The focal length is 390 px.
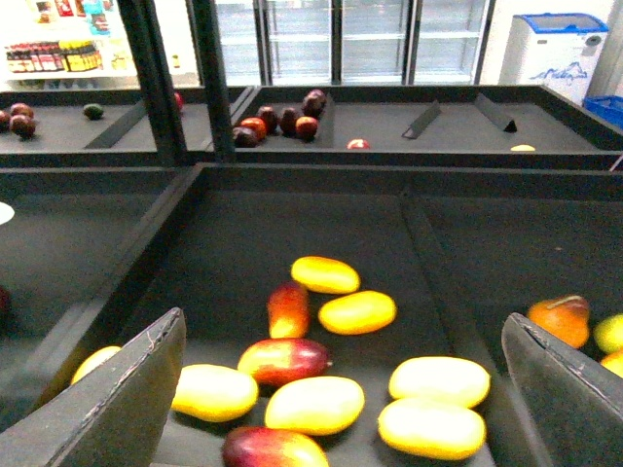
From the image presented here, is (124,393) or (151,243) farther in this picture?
(151,243)

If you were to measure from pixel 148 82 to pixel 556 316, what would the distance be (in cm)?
90.3

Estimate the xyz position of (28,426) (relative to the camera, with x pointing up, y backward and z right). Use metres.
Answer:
(-0.030, -0.062, -0.046)

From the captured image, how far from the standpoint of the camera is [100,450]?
0.220 ft

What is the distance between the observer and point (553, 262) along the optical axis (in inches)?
29.27

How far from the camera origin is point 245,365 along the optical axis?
0.49 metres

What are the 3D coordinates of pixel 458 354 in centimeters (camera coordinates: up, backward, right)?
(-16.0, -52.8, 20.0)

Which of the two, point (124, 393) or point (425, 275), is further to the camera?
point (425, 275)

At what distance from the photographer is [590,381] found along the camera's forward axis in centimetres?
7.4

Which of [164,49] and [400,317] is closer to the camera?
[400,317]

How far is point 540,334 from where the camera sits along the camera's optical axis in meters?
0.09

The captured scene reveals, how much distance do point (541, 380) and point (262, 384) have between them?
45.4 centimetres

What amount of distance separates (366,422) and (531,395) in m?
0.41

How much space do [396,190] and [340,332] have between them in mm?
492

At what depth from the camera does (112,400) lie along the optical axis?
69 millimetres

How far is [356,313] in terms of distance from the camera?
57.9cm

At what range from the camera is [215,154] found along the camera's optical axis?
0.98 meters

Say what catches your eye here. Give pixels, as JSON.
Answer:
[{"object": "avocado", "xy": [92, 111]}]
